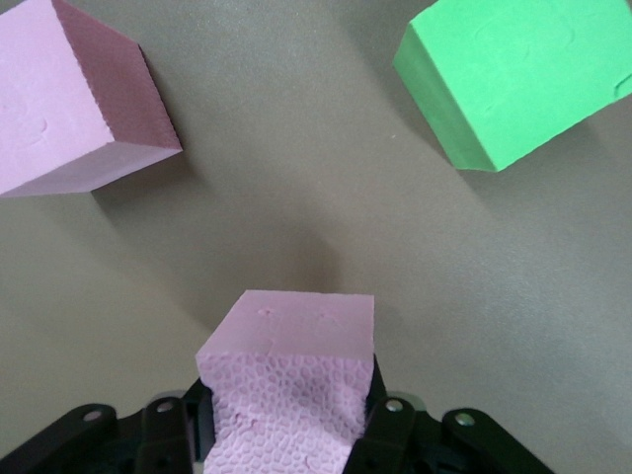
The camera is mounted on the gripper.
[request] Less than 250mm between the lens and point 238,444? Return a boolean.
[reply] true
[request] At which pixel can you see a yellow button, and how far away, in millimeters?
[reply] not found
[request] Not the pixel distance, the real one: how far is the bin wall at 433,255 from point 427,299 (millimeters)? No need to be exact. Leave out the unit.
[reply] bin wall not visible
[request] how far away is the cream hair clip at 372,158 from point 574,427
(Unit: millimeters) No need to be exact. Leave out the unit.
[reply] no cream hair clip visible
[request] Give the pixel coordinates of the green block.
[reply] 513,73
